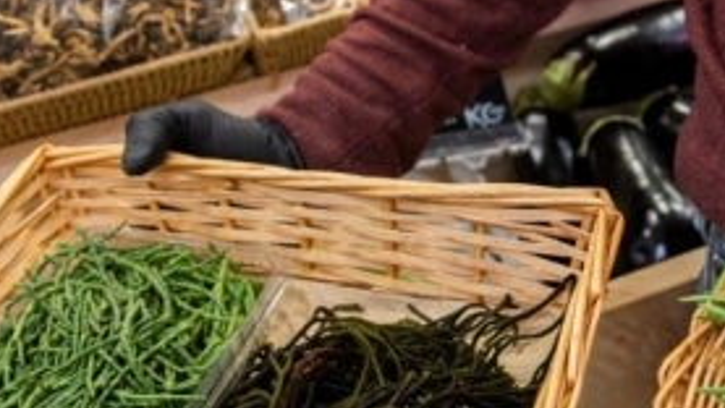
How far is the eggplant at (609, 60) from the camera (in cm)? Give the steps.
Edge pixels: (524, 93), (692, 45)
True size ≈ 23.5 cm
Apparent size = √((692 - 524)² + (93 - 45)²) = 175 px
Focal length ≈ 1360 px
Depth = focal length · true size / apparent size = 1360 · 23.5 / 175 = 182.6 cm
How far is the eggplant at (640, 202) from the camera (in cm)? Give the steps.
Edge pixels: (615, 114), (665, 261)
True size ≈ 19.8 cm
Apparent size = √((665 - 615)² + (261 - 114)²) = 155 px
Depth = focal length · true size / apparent size = 1360 · 19.8 / 155 = 173.7 cm
